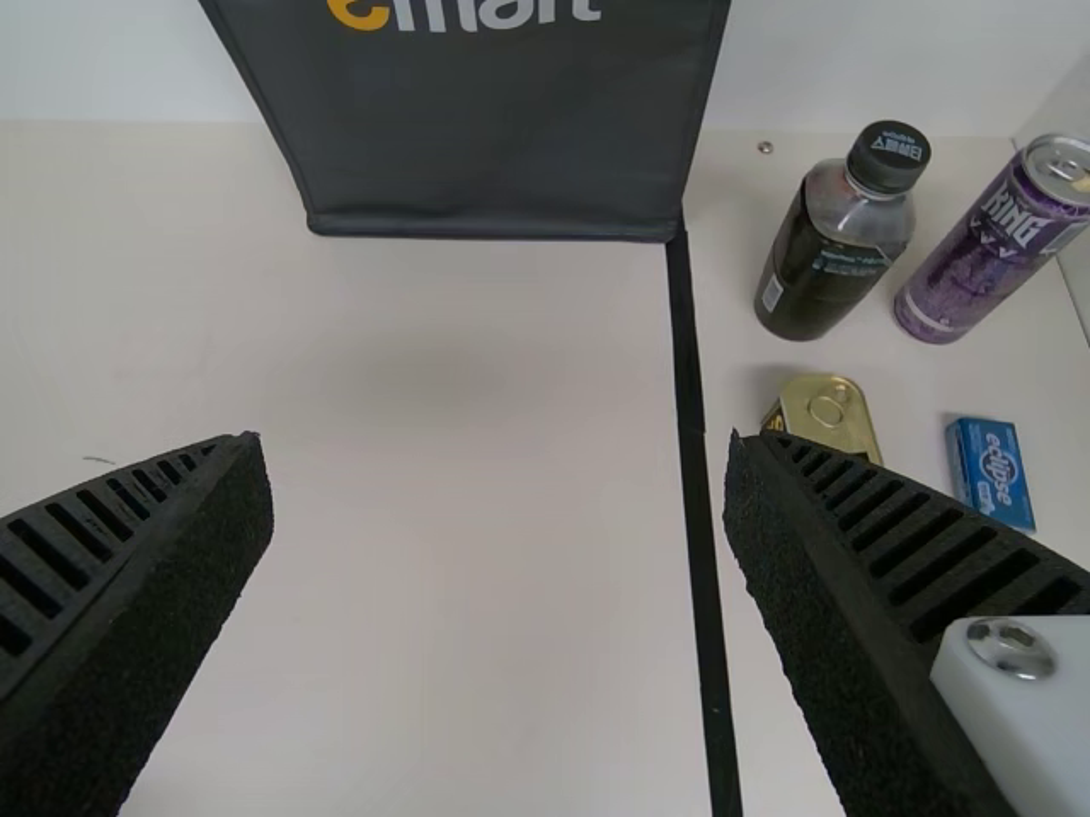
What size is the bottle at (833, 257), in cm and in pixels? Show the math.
True size ~ 16.1 cm
Edges: (794, 339), (898, 123)
Size in pixels = sqrt((898 - 794)**2 + (339 - 123)**2) = 240 px
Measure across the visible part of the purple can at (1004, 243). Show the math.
True size ~ 5.3 cm
Edges: (968, 211), (1035, 270)
Size in pixels = sqrt((1035 - 968)**2 + (270 - 211)**2) = 89 px
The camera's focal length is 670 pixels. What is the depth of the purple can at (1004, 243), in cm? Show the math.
Distance from the camera = focal length * true size / size in pixels = 670 * 5.3 / 89 = 39.9 cm
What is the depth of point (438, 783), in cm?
37.9
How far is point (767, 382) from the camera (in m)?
0.49
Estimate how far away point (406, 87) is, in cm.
41.5
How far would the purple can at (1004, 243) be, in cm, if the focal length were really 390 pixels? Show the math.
Distance from the camera = focal length * true size / size in pixels = 390 * 5.3 / 89 = 23.2 cm
